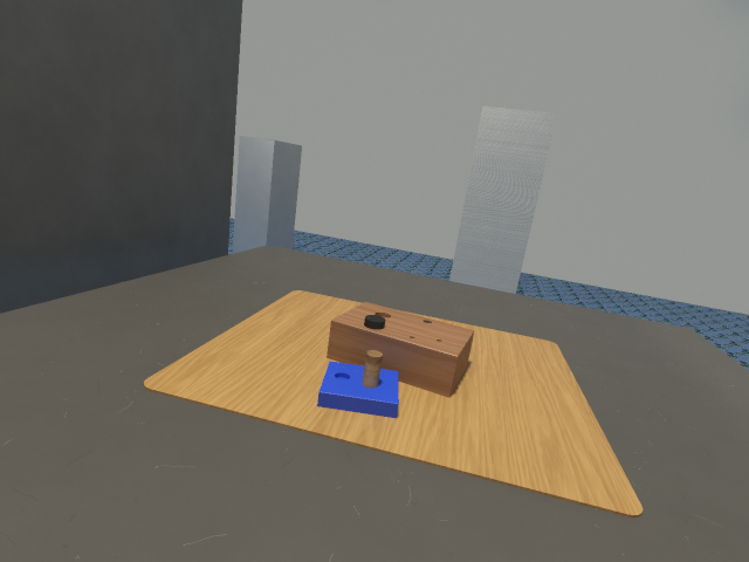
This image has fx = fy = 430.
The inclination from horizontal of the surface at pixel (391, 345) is 90°.
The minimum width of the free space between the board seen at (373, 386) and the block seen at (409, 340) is 0.3 inches.
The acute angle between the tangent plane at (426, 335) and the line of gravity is 90°.
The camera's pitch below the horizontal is 14°.
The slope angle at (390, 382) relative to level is 0°.
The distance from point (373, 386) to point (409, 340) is 2.5 inches.
